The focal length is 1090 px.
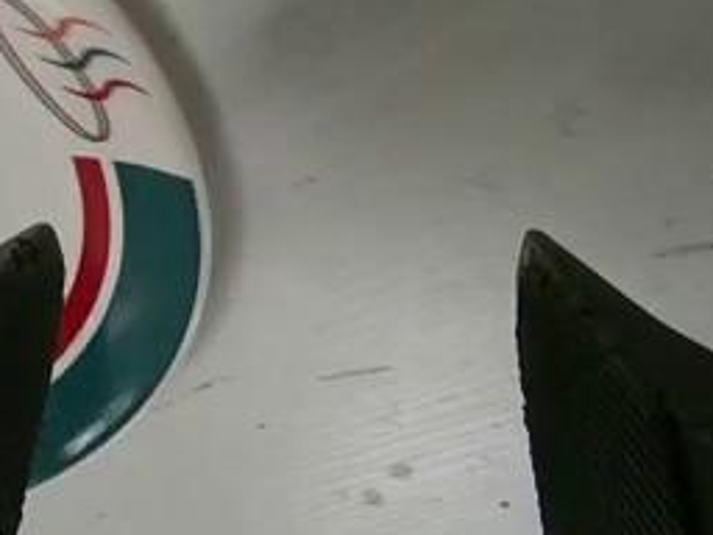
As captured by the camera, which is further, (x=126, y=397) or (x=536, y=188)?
(x=126, y=397)

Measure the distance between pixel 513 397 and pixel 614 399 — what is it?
0.461ft

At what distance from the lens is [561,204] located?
193 mm

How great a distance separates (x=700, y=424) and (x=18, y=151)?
0.463 ft

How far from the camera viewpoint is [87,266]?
0.21 m

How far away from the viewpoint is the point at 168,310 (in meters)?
0.21

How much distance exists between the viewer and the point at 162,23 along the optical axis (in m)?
0.17

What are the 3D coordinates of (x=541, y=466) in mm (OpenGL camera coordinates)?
(22, -23, -134)

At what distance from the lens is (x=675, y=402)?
0.09m

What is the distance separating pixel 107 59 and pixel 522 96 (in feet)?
0.22

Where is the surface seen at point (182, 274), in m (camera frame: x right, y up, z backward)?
(-0.033, -0.001, -0.205)

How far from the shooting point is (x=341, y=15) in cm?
16.7

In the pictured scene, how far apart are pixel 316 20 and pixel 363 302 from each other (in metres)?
0.07

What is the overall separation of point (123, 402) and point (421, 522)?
0.304 ft

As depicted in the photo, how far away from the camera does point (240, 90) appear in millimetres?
181

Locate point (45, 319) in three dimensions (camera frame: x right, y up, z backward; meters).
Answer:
(-0.041, -0.006, -0.143)

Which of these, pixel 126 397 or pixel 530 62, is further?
pixel 126 397

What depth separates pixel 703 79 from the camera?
6.61 inches

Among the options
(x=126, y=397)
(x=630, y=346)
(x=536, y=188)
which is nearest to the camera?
(x=630, y=346)

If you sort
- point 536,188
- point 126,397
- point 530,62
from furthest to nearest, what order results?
point 126,397 > point 536,188 > point 530,62

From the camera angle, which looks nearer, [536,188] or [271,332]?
[536,188]

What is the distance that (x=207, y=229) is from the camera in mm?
199

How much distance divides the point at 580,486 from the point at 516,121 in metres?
0.08
